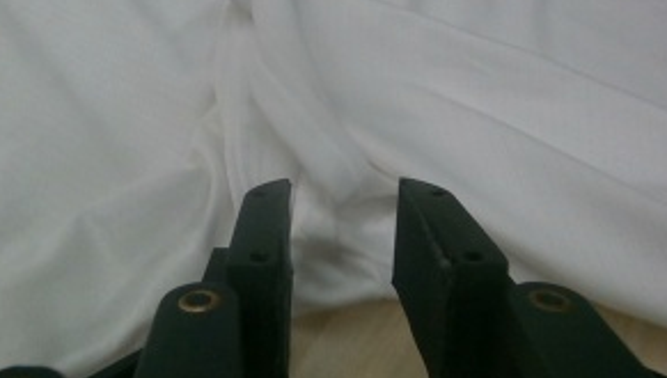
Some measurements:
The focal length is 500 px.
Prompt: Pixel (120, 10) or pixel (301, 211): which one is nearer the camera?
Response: Pixel (301, 211) is closer to the camera.

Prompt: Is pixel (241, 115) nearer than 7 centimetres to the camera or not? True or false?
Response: false

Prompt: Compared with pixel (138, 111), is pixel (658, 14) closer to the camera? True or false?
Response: false

